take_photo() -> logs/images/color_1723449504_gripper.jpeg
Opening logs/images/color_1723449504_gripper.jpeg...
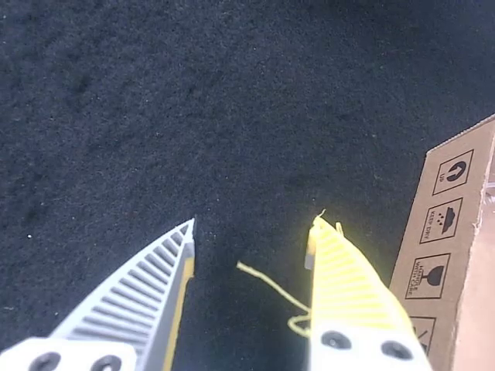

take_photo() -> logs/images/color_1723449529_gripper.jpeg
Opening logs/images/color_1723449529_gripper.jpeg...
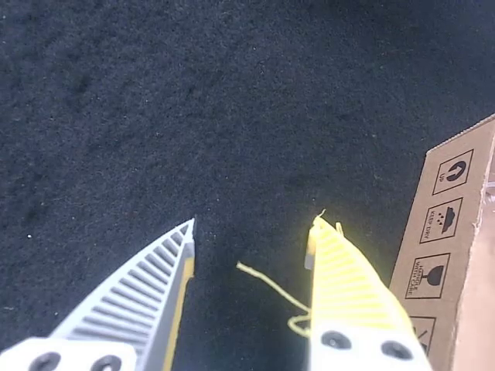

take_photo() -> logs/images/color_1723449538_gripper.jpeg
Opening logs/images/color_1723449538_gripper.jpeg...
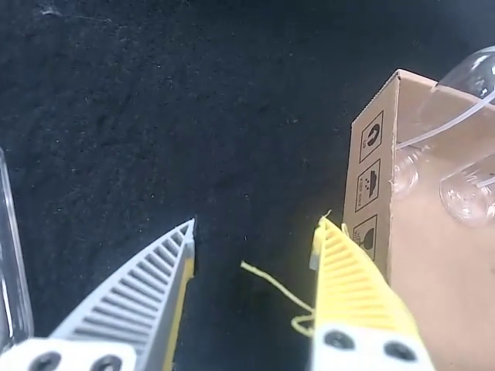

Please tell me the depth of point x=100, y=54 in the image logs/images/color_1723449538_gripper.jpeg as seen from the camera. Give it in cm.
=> 22.1
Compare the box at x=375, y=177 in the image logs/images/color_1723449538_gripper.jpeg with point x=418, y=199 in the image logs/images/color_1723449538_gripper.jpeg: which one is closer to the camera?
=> box at x=375, y=177 in the image logs/images/color_1723449538_gripper.jpeg
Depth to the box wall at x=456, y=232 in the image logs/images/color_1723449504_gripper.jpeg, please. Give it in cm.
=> 16.7
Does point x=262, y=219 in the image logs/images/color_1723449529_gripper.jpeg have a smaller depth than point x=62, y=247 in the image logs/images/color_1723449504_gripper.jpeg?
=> No.
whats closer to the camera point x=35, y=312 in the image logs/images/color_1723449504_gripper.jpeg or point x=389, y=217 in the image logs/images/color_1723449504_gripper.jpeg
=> point x=35, y=312 in the image logs/images/color_1723449504_gripper.jpeg
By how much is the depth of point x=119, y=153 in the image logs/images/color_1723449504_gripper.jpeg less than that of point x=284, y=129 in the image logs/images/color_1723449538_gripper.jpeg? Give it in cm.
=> 4.5
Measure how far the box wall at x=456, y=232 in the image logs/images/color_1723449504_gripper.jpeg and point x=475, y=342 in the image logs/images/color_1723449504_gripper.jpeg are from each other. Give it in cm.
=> 7.8
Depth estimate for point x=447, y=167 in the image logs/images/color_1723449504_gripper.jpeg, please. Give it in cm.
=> 20.3
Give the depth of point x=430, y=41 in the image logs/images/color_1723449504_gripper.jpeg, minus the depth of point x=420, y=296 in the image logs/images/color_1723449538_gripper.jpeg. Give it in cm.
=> 7.2
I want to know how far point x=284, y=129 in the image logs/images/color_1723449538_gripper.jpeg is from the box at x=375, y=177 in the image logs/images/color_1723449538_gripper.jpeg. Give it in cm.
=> 6.8
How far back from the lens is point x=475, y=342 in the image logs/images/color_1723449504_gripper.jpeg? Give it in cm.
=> 19.7
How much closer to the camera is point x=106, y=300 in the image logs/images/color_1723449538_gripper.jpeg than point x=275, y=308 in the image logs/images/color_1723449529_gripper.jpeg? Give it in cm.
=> 8.5
